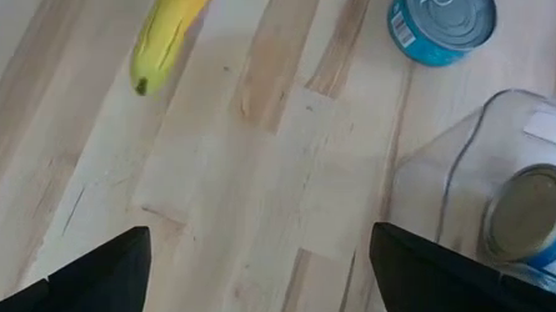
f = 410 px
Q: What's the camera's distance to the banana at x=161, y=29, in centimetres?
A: Approximately 23.0 cm
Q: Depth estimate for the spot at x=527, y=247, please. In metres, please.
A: Approximately 0.297 m
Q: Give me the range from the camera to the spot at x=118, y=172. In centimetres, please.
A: Approximately 28.9 cm
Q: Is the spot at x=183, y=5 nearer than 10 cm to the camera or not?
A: No
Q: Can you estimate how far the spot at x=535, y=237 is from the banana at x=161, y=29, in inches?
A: Approximately 11.1 in
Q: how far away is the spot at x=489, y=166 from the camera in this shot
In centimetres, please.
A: Approximately 37.7 cm
